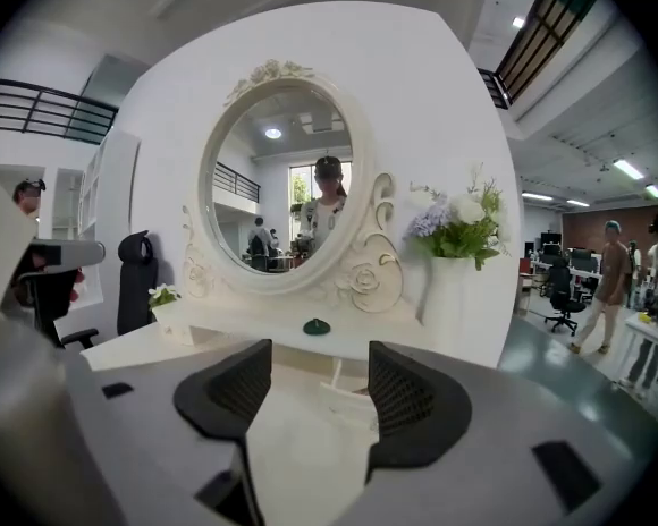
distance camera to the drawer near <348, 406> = 19.7 cm
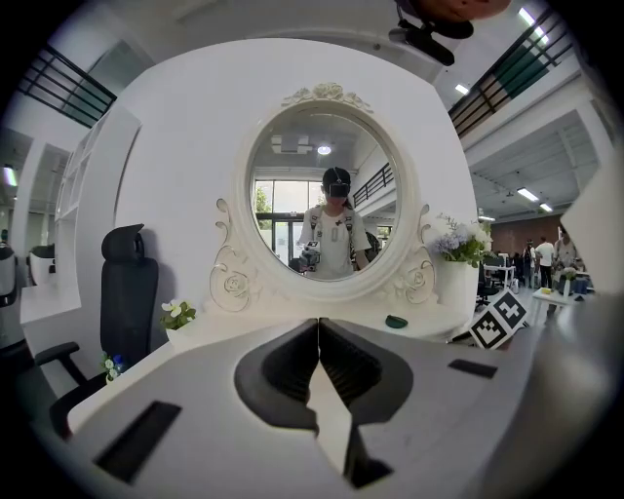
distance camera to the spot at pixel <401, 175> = 39.7 cm
